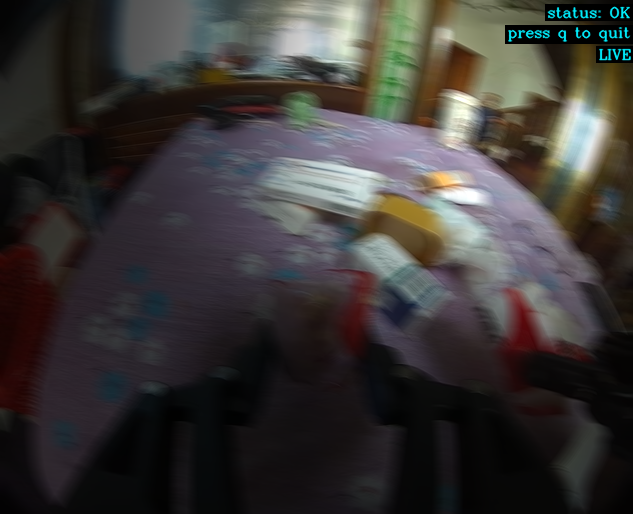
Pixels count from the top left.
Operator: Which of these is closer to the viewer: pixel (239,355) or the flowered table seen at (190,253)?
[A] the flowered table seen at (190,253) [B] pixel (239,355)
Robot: [B]
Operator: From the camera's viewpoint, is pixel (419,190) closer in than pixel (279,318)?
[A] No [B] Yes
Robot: [A]
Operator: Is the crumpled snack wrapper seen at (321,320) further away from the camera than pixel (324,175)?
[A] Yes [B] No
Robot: [B]
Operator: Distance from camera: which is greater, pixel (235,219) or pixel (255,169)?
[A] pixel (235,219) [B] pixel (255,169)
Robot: [B]
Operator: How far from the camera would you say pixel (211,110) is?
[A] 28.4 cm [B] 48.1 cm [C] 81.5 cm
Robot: [B]
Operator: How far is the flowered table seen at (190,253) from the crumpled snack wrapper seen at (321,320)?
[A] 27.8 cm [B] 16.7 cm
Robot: [B]
